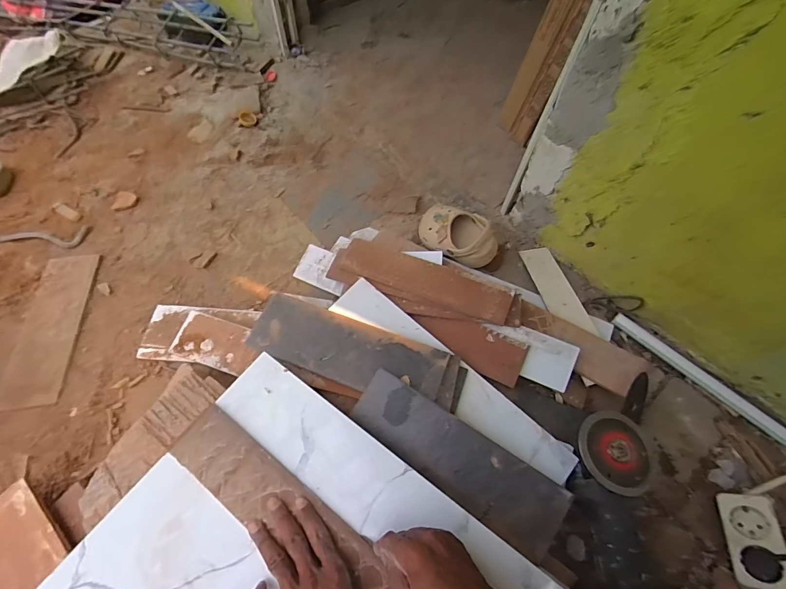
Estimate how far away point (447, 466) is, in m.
0.508
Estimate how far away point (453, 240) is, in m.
0.675
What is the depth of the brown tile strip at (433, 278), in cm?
64.9
